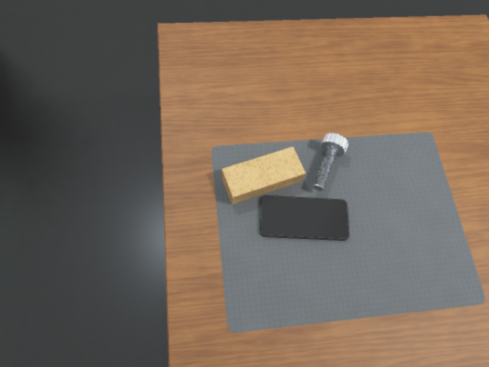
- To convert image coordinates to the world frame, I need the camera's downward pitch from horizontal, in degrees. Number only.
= 67
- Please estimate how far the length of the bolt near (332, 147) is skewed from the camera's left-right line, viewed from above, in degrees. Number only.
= 67
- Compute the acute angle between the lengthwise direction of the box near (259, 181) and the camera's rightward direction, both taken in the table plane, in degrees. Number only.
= 21
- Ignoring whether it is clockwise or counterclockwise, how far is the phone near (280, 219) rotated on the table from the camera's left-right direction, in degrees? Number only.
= 2
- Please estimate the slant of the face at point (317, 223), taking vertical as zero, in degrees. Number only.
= 90
